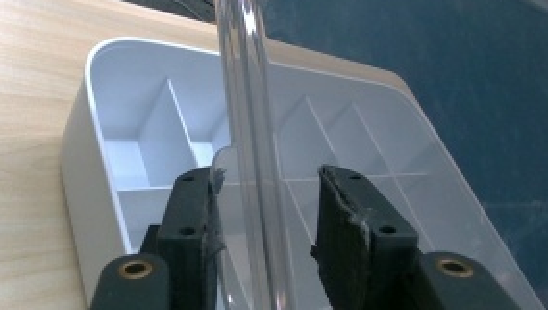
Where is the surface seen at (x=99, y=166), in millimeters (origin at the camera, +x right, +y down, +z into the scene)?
(-75, 5, 173)

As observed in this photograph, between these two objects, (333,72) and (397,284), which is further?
(333,72)

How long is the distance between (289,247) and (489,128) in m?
0.174

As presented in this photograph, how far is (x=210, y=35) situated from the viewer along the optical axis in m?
0.407

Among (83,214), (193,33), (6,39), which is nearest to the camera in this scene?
(83,214)

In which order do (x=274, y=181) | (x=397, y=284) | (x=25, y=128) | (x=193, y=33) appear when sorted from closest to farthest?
(x=397, y=284) < (x=274, y=181) < (x=25, y=128) < (x=193, y=33)

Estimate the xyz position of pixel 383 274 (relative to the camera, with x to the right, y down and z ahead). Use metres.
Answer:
(0.019, 0.021, 0.075)

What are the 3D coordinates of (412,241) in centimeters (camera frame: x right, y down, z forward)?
(2.4, 1.5, 7.5)

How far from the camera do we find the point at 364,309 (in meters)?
0.077

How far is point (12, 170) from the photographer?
0.218 meters

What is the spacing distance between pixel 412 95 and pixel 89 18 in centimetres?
25.3

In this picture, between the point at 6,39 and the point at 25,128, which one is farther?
the point at 6,39

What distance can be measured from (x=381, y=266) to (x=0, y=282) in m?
0.191

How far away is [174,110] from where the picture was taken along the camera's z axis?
241mm

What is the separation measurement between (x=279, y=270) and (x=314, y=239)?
2.3cm

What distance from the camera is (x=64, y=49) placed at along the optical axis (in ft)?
0.939

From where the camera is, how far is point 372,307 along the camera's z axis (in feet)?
0.252

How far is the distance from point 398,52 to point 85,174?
0.155 meters

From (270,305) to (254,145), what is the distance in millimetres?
37

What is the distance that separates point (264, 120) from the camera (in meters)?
0.105

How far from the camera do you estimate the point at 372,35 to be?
7.30 inches

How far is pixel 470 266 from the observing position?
2.81 inches

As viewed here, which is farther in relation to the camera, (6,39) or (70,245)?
(6,39)
